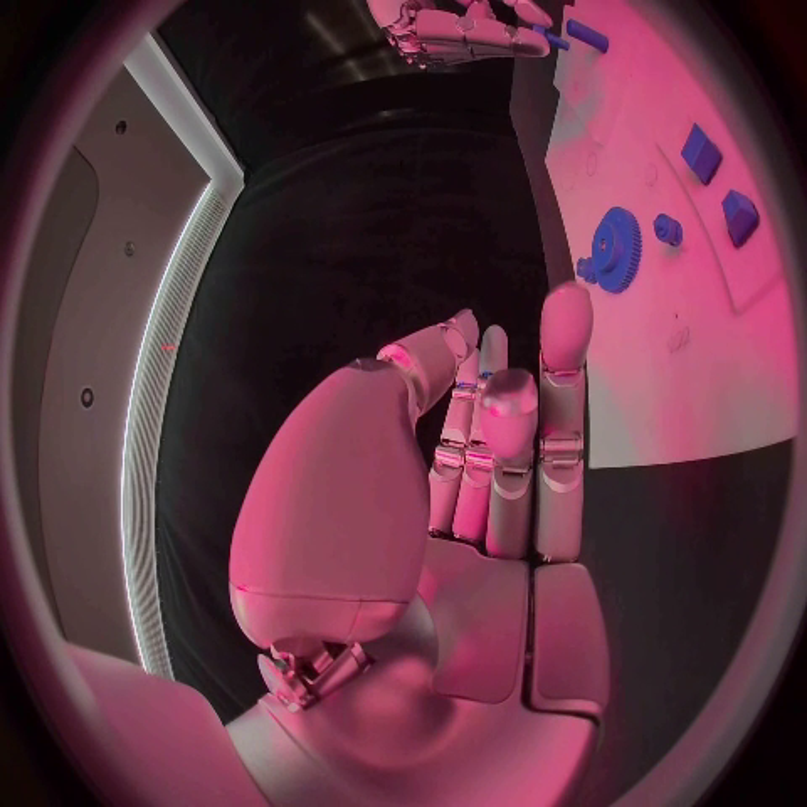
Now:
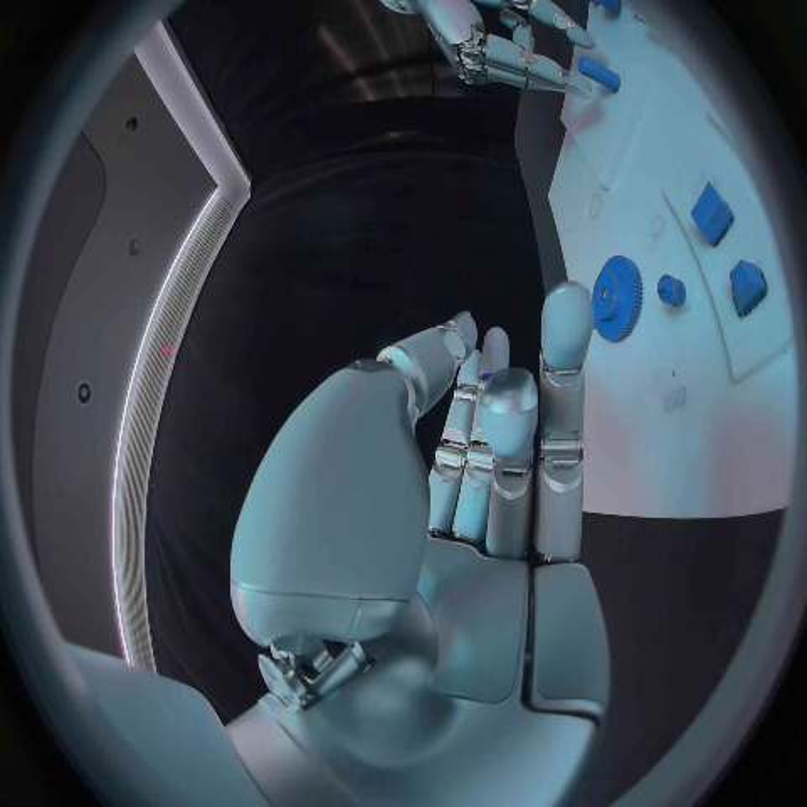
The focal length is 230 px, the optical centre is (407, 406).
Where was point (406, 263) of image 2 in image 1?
[404, 240]
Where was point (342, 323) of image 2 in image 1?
[342, 304]
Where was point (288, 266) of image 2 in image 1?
[285, 252]
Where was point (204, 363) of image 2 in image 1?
[205, 356]
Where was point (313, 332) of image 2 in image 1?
[313, 314]
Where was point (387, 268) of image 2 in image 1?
[385, 246]
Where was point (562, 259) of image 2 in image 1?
[561, 222]
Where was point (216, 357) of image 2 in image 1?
[217, 348]
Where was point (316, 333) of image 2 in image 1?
[317, 316]
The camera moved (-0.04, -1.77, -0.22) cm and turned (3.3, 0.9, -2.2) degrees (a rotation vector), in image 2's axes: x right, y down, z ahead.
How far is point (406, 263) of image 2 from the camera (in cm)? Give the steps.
Match in image 1: (404, 240)
Lens distortion: too large to triangulate
Estimated depth ≈ 74.8 cm
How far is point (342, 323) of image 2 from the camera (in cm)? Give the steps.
Match in image 1: (342, 304)
Lens distortion: too large to triangulate
Estimated depth ≈ 74.3 cm
